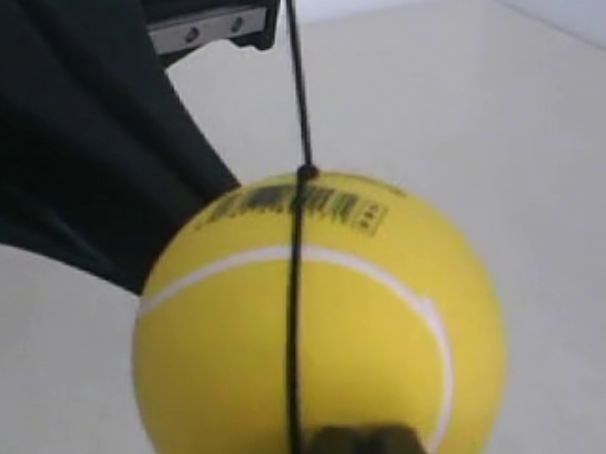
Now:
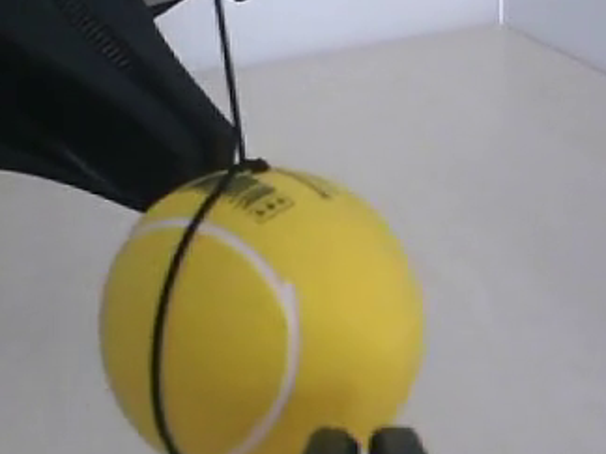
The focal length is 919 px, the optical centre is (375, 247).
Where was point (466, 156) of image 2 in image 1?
[449, 128]
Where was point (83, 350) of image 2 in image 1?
[59, 336]
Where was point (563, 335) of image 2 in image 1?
[557, 312]
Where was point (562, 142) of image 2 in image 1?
[546, 114]
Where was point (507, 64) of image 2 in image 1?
[487, 34]
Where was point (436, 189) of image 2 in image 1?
[420, 163]
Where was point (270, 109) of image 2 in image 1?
[245, 82]
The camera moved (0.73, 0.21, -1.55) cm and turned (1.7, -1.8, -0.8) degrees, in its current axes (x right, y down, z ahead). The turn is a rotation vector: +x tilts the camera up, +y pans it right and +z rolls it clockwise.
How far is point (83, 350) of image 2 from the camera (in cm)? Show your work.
In image 1: (59, 336)
Lens distortion: small
Corrected for the turn = (59, 336) rotated by (-1.7, 1.8, 0.8) degrees = (89, 358)
Parallax in y = 358 - 350 = 8 px, too small to triangulate
Depth ≈ 45.8 cm
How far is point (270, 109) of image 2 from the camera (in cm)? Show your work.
In image 1: (245, 82)
Lens distortion: small
Corrected for the turn = (245, 82) rotated by (-1.7, 1.8, 0.8) degrees = (277, 109)
Parallax in x = 277 - 270 = 7 px, too small to triangulate
Depth ≈ 79.3 cm
